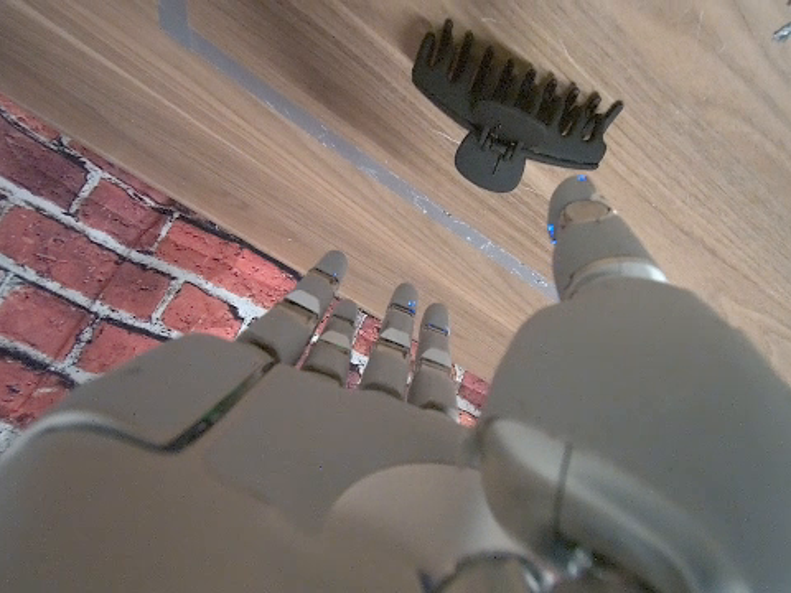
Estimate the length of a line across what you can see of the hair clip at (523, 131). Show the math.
Physical span ≈ 10.7 cm
Endpoints: (413, 78), (597, 166)
Span in pixels = √((597 - 413)² + (166 - 78)²) = 204 px
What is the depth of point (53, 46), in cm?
31.3
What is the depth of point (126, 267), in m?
0.461
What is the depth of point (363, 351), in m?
0.568
